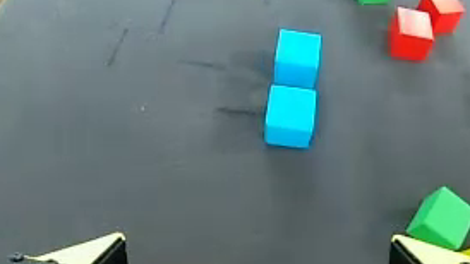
Suppose the image is a map with north at the top. Is the green cube located at [443, 216] north of the blue cube located at [292, 108]?
no
Is it wrong to say the blue cube located at [292, 108] isn't to the right of the green cube located at [443, 216]?
no
Explaining to a person looking back at the camera: is the blue cube located at [292, 108] on their left or right relative to the green cube located at [443, 216]?
right
